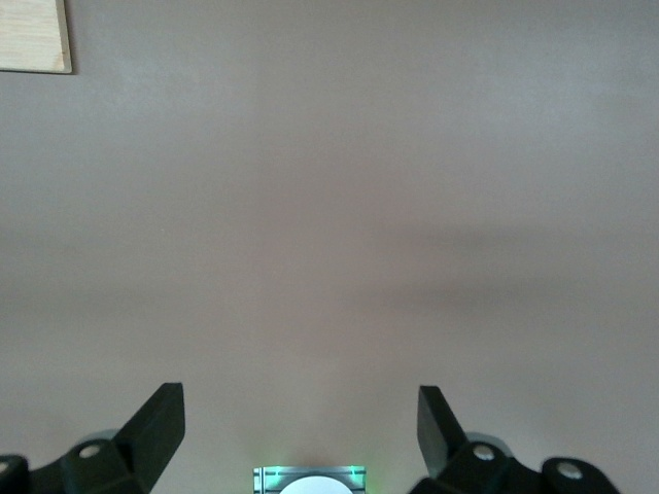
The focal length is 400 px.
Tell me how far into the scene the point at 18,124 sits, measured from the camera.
51.9 cm.
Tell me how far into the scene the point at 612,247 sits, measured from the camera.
60.6 cm.
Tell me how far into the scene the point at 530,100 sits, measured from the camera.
54.3 cm.
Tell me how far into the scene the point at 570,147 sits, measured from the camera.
56.2 cm.
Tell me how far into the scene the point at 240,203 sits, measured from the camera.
56.2 cm.
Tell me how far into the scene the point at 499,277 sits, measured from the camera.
61.0 cm.
